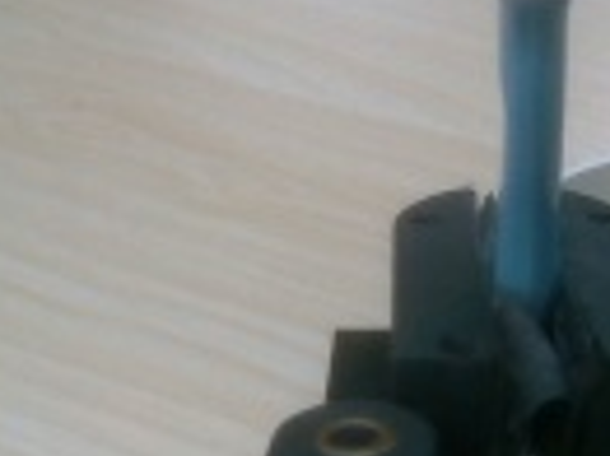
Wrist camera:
Of the blue toothbrush at pixel (x=523, y=146) and pixel (x=435, y=221), which sits deeper in the scene?

Pixel (x=435, y=221).

How much distance lies between pixel (x=435, y=221) and the blue toothbrush at pixel (x=523, y=146), point to point? Report lengths in m.

0.022 meters.

Give me the range from the camera to pixel (x=370, y=369). Report lengths in m.

0.084 meters.

Which is nearer to the camera, would you say: pixel (x=6, y=444) or pixel (x=519, y=295)?

Pixel (x=519, y=295).

